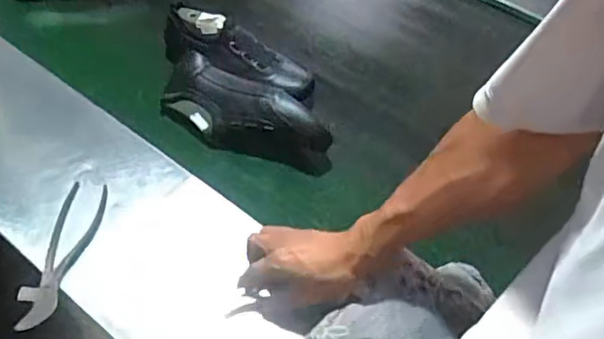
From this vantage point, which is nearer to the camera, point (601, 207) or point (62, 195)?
point (601, 207)

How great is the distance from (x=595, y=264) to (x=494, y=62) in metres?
0.84

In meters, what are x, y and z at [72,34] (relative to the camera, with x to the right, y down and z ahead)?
(-0.470, -0.275, 1.107)

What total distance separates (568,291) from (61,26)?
105.2 centimetres

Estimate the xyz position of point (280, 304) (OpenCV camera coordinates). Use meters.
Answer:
(-0.026, 0.150, 0.651)

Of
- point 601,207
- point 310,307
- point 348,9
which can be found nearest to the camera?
point 601,207

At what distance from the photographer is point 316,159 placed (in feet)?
2.85

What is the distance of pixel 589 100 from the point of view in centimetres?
37.1

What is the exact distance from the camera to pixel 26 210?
71.8 cm

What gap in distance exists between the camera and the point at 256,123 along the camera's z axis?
32.86 inches

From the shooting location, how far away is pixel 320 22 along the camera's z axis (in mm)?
1262

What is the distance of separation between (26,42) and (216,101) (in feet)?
1.62

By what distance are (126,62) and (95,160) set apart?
44.3 cm

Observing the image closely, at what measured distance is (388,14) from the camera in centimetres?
129.5

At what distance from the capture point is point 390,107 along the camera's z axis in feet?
3.25

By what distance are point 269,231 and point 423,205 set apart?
20.4 cm

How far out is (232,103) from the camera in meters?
0.84

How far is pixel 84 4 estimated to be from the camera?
1.09m

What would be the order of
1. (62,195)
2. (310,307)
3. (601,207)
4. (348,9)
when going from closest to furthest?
(601,207) → (310,307) → (62,195) → (348,9)

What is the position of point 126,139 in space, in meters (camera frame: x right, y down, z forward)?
(-0.263, -0.046, 0.830)

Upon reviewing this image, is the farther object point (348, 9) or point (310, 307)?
point (348, 9)

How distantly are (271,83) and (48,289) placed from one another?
0.44m
